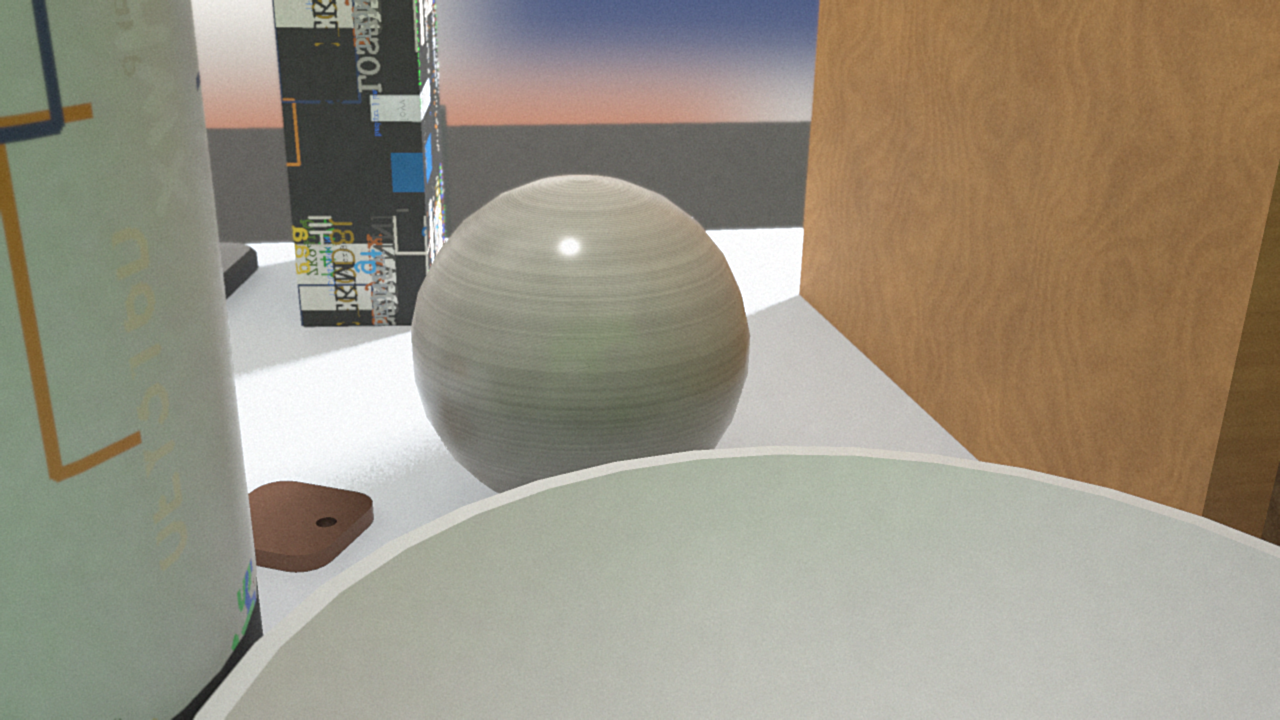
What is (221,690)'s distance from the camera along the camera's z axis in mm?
121

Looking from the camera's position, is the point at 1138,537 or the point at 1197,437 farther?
the point at 1197,437

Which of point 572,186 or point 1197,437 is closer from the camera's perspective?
point 1197,437

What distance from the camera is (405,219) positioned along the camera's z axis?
32.8cm

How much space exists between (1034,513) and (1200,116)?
70 millimetres

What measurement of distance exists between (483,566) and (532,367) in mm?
52

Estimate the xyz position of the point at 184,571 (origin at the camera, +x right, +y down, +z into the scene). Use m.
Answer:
(-0.044, 0.021, 0.113)

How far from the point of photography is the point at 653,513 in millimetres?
170

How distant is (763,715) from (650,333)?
6.8 centimetres

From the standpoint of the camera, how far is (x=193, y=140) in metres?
0.111

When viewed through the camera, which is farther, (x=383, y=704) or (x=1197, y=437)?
(x=1197, y=437)

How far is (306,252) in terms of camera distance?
1.077ft

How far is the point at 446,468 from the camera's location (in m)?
0.255

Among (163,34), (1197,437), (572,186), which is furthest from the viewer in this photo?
(572,186)

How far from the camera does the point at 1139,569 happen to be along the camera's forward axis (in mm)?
160

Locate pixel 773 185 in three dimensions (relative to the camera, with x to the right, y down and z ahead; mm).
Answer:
(423, -553, 3702)

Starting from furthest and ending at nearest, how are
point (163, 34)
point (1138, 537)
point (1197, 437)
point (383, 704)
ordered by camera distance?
point (1197, 437)
point (1138, 537)
point (383, 704)
point (163, 34)

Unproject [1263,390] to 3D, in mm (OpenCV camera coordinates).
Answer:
(98, 5, 183)

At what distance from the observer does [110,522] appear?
103 millimetres

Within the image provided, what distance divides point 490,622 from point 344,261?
0.648ft

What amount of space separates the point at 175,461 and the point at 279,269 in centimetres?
29.2

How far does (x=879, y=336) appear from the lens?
1.029 ft

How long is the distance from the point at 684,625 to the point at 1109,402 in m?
0.096
